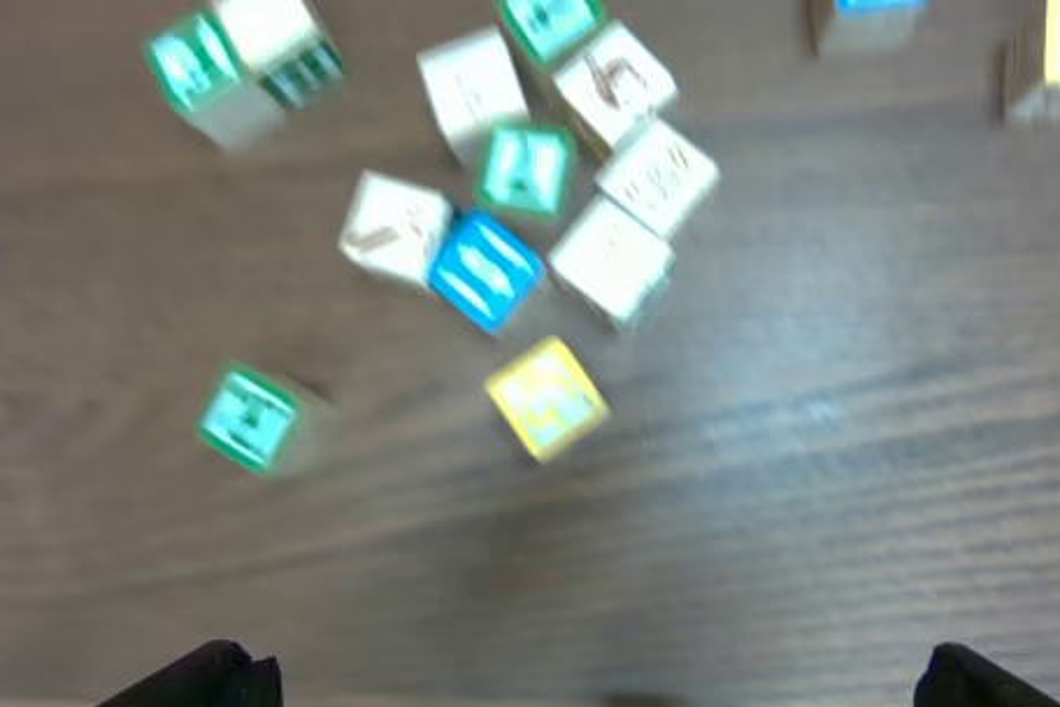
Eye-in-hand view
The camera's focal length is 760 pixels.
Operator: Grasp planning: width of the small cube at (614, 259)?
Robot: The small cube at (614, 259): about 3.5 centimetres.
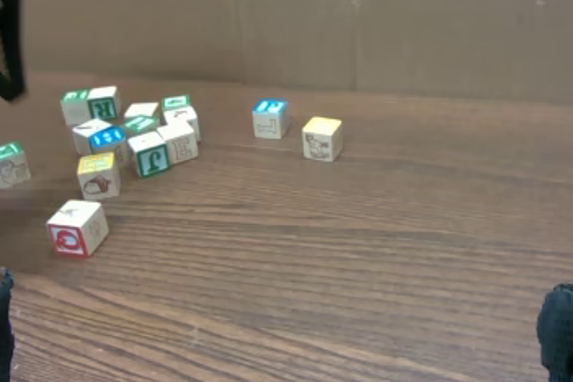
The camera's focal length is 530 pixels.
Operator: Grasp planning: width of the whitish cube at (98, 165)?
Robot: The whitish cube at (98, 165): about 3.5 centimetres.
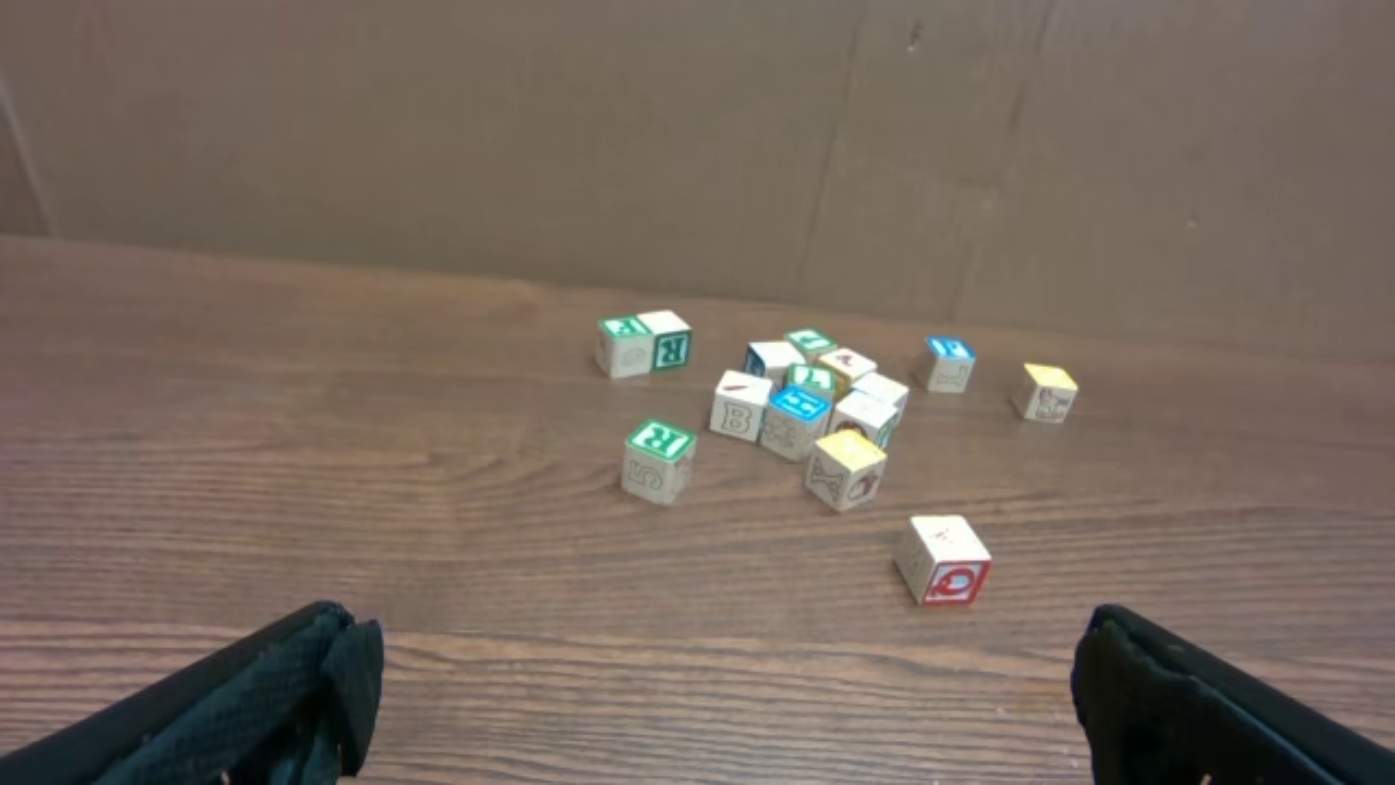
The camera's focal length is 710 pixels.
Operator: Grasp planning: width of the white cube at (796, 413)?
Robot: The white cube at (796, 413): about 3.4 centimetres.
